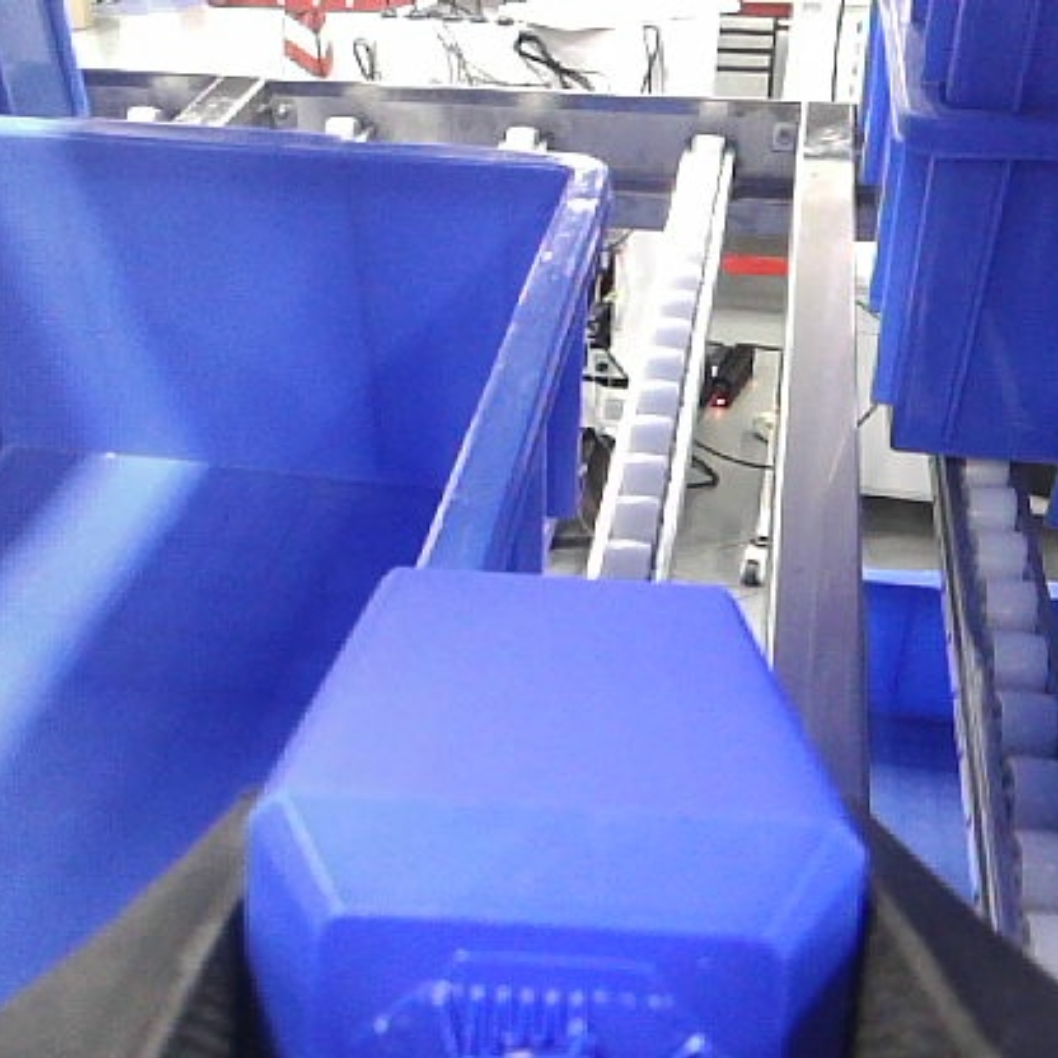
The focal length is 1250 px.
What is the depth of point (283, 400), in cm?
59.6
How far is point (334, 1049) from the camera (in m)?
0.083
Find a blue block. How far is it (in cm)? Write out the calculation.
Location: (558, 858)
Edges: (250, 896), (860, 896)
Size in the image = 860 - 250 = 610 px
Physical size ≈ 4.3 cm
Depth = focal length * physical size / size in the image = 1250 * 4.3 / 610 = 8.8 cm
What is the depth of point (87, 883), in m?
0.433
